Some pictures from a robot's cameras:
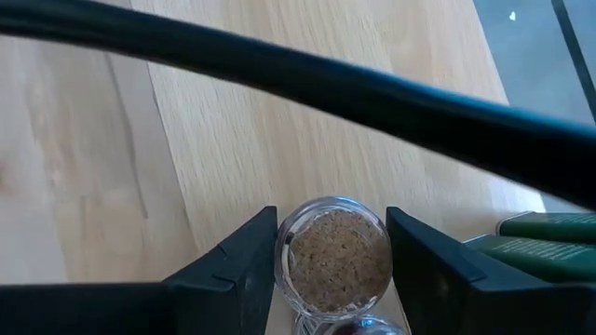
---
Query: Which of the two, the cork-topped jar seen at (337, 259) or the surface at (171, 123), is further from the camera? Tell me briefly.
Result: The surface at (171, 123) is farther.
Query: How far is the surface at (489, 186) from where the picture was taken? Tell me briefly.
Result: Somewhere near 0.167 meters.
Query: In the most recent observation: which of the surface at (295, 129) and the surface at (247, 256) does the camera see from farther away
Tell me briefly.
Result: Farther: the surface at (295, 129)
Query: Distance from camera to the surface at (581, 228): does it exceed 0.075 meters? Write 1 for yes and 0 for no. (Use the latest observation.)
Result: 1
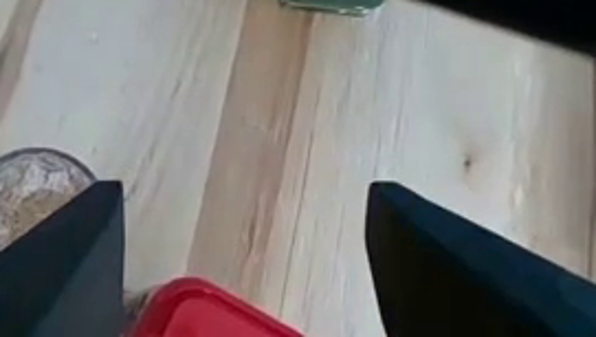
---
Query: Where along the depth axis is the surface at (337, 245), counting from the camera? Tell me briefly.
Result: I'd estimate 0.286 meters.
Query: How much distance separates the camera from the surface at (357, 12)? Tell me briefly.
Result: I'd estimate 0.305 meters.
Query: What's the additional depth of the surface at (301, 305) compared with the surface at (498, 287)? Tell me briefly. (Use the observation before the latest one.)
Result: Something like 0.035 meters.
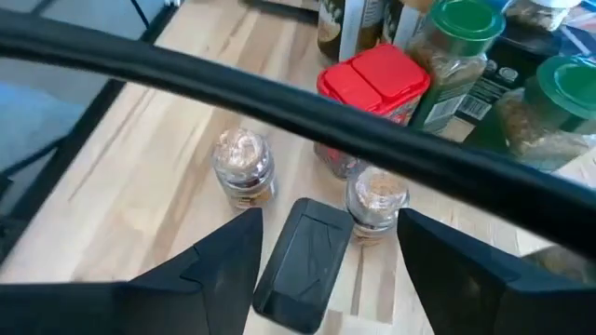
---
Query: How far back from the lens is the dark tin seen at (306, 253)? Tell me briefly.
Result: About 0.136 meters from the camera.
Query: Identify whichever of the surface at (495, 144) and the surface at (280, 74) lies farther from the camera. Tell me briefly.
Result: The surface at (280, 74) is farther.
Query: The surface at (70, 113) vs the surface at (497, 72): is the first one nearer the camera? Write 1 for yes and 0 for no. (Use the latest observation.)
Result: 0
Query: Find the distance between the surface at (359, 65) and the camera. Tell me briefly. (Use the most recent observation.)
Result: I'd estimate 0.196 meters.
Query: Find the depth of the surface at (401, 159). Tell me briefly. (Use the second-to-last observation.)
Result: The camera is 0.306 meters from the surface at (401, 159).
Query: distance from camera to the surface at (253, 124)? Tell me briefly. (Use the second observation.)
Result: Looks like 0.281 meters.
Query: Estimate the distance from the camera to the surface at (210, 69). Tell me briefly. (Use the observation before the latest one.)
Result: 0.277 meters or so.
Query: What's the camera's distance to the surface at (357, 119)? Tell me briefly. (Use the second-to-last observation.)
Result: The camera is 0.301 meters from the surface at (357, 119).
